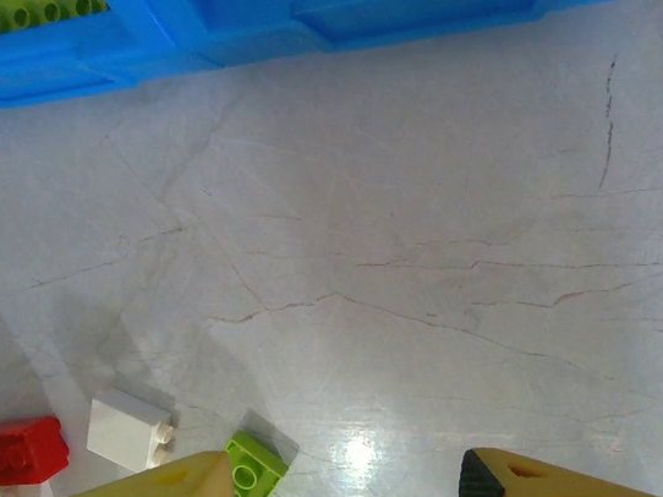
Operator: With the camera's rightward direction counted as positive, is the sideways correction the gripper needs to line up with the white lego at (131, 431) negative or positive?
[A] negative
[B] positive
Robot: [A] negative
Operator: Would shifting the green lego at (259, 470) to the left, in the camera's view, reduce its clearance from the white lego at (131, 431)?
[A] yes
[B] no
Robot: [A] yes
Operator: Which direction, left or right, in the camera's frame, would you tell someone to slide the red lego at (17, 452) so it sits level with the gripper side to side?
[A] right
[B] left
Robot: [A] right
Operator: To make the green lego at (259, 470) bump the red lego at (17, 452) by a sideways shove, should the shove go rightward or leftward, as the camera sees it?
[A] rightward
[B] leftward
Robot: [B] leftward
